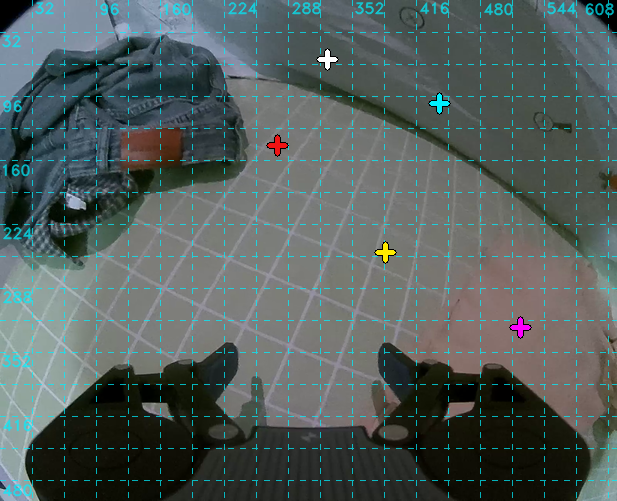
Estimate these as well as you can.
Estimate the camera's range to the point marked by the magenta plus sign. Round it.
~24 cm

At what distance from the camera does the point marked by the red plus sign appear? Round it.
~30 cm

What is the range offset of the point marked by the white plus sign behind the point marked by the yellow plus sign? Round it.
~5 cm

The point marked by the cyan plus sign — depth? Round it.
~29 cm

